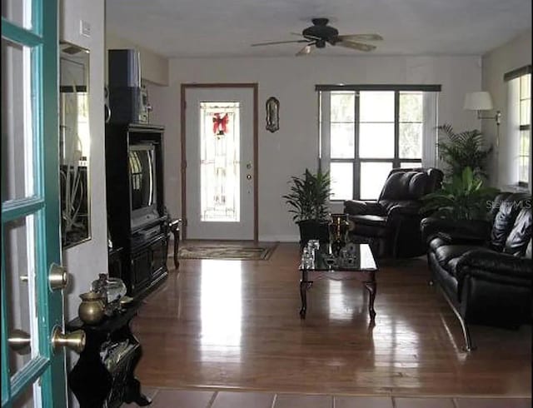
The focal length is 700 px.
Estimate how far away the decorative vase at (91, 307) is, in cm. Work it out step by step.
Edges: (91, 291), (91, 324)
Physical size ≈ 13.0 cm
Size in the image = 324 - 291 = 33 px
Depth = focal length * physical size / size in the image = 700 * 13.0 / 33 = 275.8 cm
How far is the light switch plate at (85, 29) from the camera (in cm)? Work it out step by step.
Edges: (85, 21), (85, 36)
Physical size ≈ 7.1 cm
Size in the image = 36 - 21 = 15 px
Depth = focal length * physical size / size in the image = 700 * 7.1 / 15 = 331.3 cm
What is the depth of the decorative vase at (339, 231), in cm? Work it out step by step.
Edges: (340, 213), (338, 244)
Physical size ≈ 25.3 cm
Size in the image = sqrt((340 - 338)^2 + (244 - 213)^2) = 31 px
Depth = focal length * physical size / size in the image = 700 * 25.3 / 31 = 571.3 cm
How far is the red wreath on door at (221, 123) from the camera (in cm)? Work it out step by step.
Edges: (220, 113), (220, 135)
Physical size ≈ 30.6 cm
Size in the image = 135 - 113 = 22 px
Depth = focal length * physical size / size in the image = 700 * 30.6 / 22 = 973.6 cm
